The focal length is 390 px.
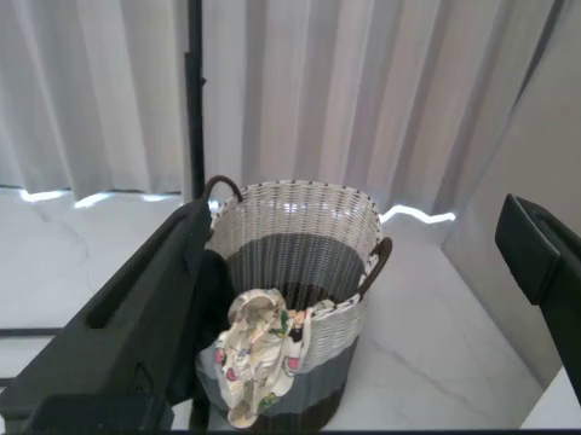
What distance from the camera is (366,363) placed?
3.457 ft

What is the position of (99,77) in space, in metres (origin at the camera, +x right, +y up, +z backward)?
(-0.621, 0.458, -1.329)

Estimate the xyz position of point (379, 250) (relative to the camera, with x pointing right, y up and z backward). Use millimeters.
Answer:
(151, -56, -654)

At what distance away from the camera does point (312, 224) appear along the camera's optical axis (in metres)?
0.97

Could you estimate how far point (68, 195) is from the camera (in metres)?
1.53

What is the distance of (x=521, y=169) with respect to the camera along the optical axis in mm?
1194

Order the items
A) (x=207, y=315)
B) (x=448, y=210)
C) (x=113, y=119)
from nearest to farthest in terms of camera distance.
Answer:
(x=207, y=315), (x=113, y=119), (x=448, y=210)

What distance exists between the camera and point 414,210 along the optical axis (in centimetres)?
169.4

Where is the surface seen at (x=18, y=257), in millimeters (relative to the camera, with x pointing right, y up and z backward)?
(-815, -122, -1241)

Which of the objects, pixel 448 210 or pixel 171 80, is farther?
pixel 448 210

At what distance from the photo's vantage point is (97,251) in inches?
51.18

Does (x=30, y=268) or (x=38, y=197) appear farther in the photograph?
(x=38, y=197)

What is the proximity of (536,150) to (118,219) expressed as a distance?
1422 mm

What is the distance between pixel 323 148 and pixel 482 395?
3.298 feet

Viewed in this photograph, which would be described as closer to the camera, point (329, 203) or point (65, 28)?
point (329, 203)

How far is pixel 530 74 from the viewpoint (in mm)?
1296

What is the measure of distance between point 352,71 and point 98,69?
83.4 cm

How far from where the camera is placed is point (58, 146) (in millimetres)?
1456

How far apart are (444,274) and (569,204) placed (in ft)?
1.64

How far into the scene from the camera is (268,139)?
151.1cm

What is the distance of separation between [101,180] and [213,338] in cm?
123.2

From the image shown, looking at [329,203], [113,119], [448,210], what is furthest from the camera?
[448,210]

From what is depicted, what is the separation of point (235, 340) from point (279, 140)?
3.509 feet
